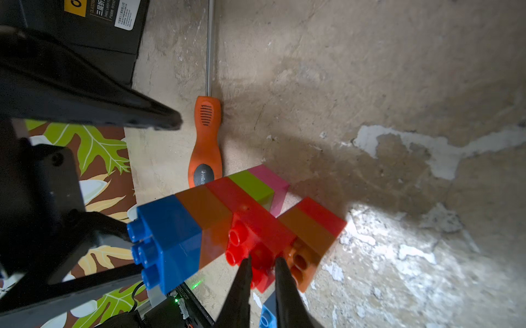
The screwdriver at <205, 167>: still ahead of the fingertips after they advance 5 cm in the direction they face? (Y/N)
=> Y.
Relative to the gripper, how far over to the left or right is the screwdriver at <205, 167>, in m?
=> Left 0.056 m.
